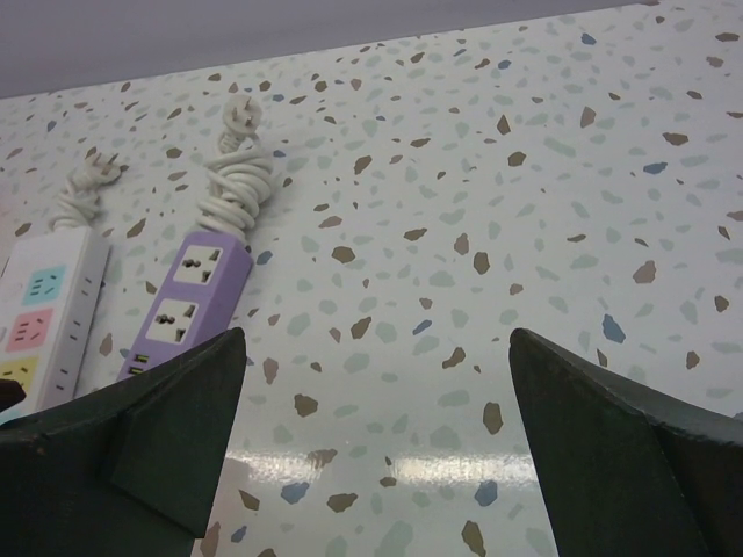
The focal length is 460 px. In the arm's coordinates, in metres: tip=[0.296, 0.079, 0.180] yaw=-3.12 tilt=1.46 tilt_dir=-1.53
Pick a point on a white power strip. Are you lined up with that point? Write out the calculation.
White power strip: at (52, 275)
Spot straight below the gripper: (432, 458)
Error right in the image: about -0.311 m
Error up in the image: about 0.154 m
Image right, in the arm's axes = (cos(yaw), sin(yaw)) = (cos(-3.12), sin(-3.12)) = (-1.000, -0.022)
Image up, in the arm's axes = (-sin(yaw), cos(yaw)) = (0.022, -1.000)
Move = error right * image right + error up * image up = -0.311 * (-1.000, -0.022) + 0.154 * (0.022, -1.000) = (0.314, -0.147) m
New position = tip + move = (0.296, 0.079) + (0.314, -0.147) = (0.610, -0.068) m
Distance to move = sqrt(0.314^2 + (-0.147)^2) = 0.347 m
Lined up (within 0.02 m)? 0.347 >= 0.02, so no
